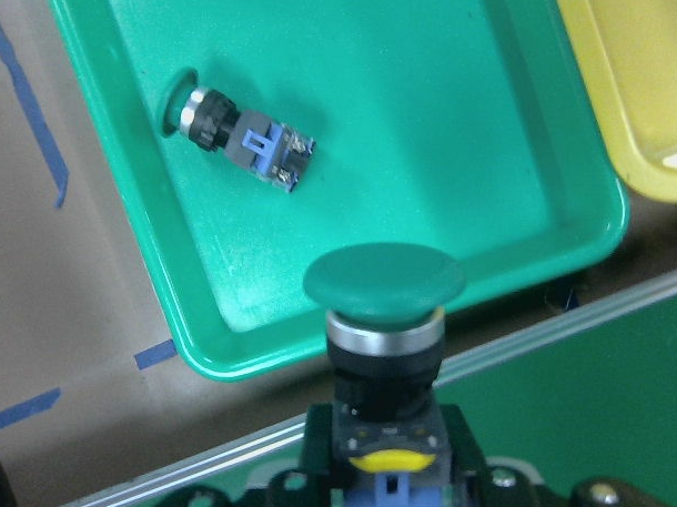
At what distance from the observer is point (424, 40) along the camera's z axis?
28.4 cm

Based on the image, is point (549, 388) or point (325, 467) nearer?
point (325, 467)

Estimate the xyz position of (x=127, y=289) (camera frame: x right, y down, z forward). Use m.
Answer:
(-0.125, 0.021, 0.306)

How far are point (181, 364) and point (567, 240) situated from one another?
0.758 ft

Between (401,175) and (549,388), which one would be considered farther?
(401,175)

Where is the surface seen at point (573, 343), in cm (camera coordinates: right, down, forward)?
(10.5, 4.0, 22.9)

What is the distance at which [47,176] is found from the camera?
0.302m

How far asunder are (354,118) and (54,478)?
28.4cm

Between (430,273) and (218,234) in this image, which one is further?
(218,234)

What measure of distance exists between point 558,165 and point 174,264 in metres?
0.219

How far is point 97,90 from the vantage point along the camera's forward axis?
272mm

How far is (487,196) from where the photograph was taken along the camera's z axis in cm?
29.0

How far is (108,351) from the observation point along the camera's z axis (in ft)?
1.018

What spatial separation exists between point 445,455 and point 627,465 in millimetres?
166

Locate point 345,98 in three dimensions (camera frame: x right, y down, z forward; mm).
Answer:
(4, -87, 289)

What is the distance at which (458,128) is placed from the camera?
28.8 cm

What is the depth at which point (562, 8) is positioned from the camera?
0.254m

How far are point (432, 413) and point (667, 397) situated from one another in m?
0.164

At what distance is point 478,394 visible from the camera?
0.233 metres

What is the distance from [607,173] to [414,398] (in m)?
0.201

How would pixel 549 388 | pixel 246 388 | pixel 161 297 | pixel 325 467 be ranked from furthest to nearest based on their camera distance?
pixel 246 388 → pixel 161 297 → pixel 549 388 → pixel 325 467

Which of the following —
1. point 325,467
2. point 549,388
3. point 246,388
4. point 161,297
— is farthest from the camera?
point 246,388

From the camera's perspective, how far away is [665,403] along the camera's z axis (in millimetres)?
229
